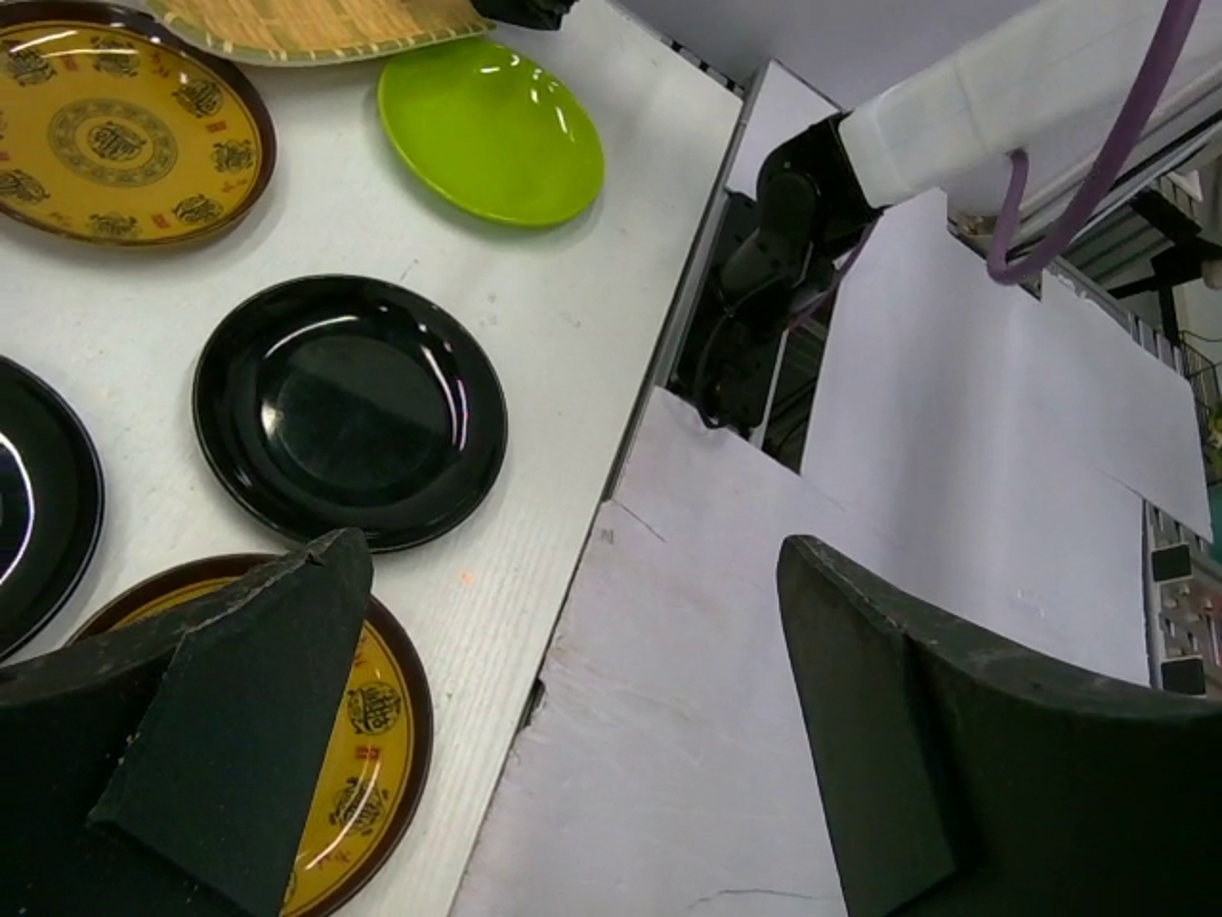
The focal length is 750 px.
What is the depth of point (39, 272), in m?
0.342
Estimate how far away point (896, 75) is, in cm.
66.4
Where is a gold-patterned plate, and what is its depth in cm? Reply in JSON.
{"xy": [375, 765], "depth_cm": 32.2}
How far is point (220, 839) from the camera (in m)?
0.094
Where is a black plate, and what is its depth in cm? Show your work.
Pixel: (350, 405)
Edges: (196, 390), (506, 432)
Apparent size = sqrt((506 - 196)^2 + (432 - 390)^2) = 313 px
True size: about 14.7 cm
Depth = focal length * true size / apparent size = 750 * 14.7 / 313 = 35.2 cm
